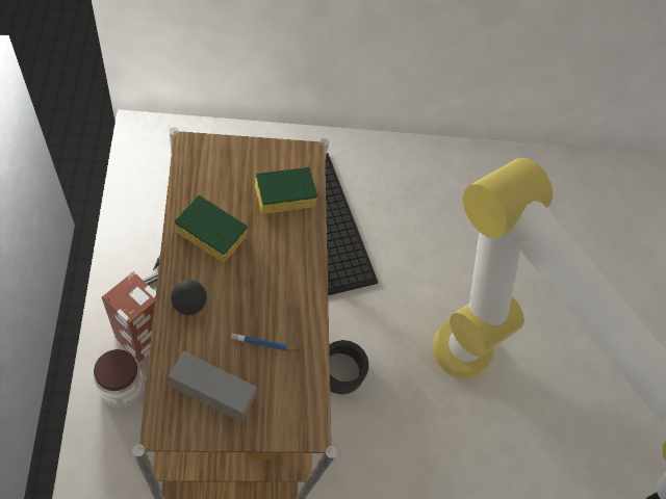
[request] Please report the distance between the lens and the jar at pixel 119,378.
A) 0.684 m B) 2.168 m C) 1.218 m D) 0.384 m
[reply] C) 1.218 m
[request] What's the range from the camera to the spot at 314,482?
A) 1.667 m B) 2.629 m C) 1.057 m
[reply] C) 1.057 m
[request] What's the distance between the sponge at pixel 285,190 and the pen at pixel 261,342?
A) 0.710 m B) 0.414 m C) 0.241 m D) 1.218 m
[reply] C) 0.241 m
[request] What's the z-distance of the pen at pixel 261,342 from the camera?
A) 0.953 m B) 1.610 m
[reply] A) 0.953 m
